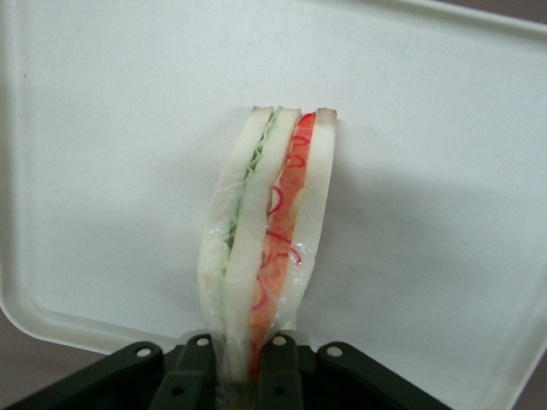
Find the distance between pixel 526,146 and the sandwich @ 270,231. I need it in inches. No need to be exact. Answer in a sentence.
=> The distance separating pixel 526,146 and the sandwich @ 270,231 is roughly 6 in.
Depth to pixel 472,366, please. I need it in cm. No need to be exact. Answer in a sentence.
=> The estimated depth of pixel 472,366 from the camera is 24 cm.
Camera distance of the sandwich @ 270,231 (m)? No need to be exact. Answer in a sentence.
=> In camera coordinates, the sandwich @ 270,231 has a depth of 0.14 m.
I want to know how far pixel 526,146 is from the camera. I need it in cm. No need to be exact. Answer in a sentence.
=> Along the camera's viewing axis, pixel 526,146 is 19 cm out.
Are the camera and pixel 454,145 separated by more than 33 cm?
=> no
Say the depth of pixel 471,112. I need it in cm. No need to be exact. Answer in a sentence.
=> The z-distance from the camera to pixel 471,112 is 19 cm.
